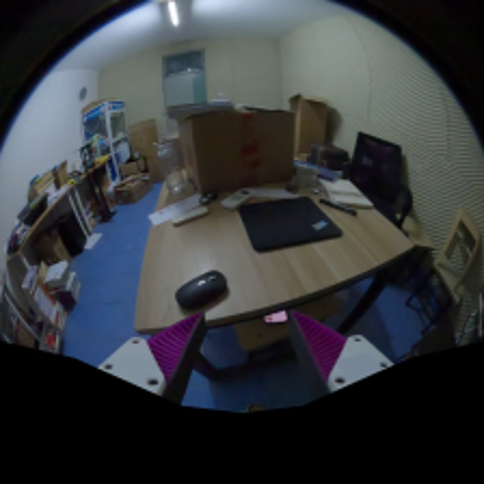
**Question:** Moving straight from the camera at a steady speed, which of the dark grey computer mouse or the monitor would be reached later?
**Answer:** the monitor

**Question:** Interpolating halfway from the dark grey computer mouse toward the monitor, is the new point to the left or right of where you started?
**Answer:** right

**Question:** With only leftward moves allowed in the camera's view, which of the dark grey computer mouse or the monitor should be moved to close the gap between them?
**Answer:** the monitor

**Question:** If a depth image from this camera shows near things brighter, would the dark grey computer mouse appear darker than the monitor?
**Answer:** no

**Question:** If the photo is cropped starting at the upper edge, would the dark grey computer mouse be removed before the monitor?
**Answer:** no

